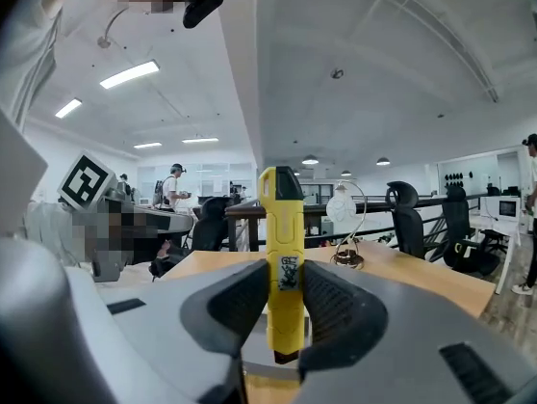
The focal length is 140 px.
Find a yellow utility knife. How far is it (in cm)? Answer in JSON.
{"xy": [281, 247], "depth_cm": 9.9}
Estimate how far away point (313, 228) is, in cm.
823.1
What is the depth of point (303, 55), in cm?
198.0
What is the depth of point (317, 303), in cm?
8.0
